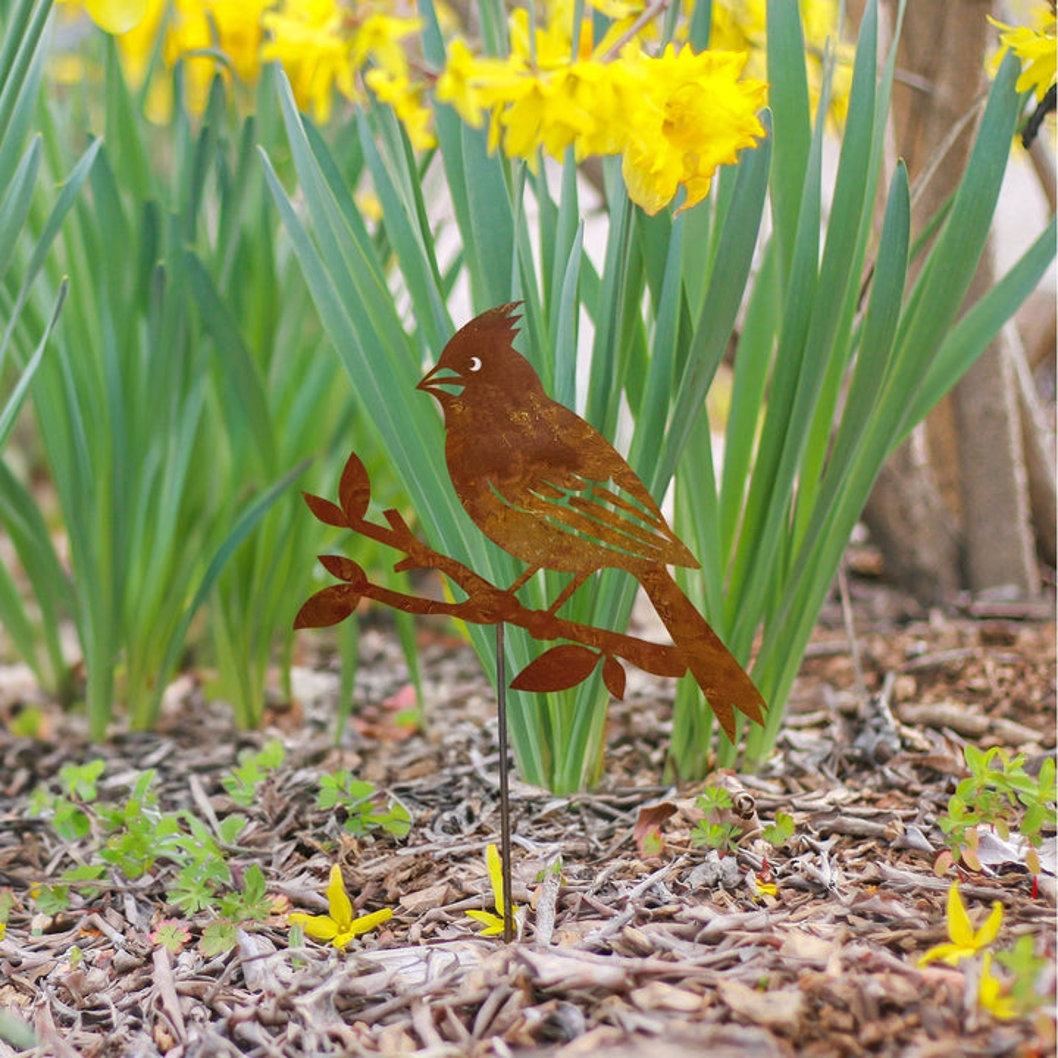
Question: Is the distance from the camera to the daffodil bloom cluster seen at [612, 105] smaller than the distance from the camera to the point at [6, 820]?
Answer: yes

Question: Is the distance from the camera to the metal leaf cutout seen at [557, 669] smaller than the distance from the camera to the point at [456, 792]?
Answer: yes

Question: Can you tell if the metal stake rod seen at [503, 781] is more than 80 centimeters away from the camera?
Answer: no

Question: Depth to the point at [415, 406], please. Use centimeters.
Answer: 68.9 centimeters, roughly.

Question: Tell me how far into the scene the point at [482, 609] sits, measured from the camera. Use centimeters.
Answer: It's 62.0 centimeters away.

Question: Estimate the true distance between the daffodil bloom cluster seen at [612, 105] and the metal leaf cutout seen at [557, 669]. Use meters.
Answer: They're about 0.228 meters apart.

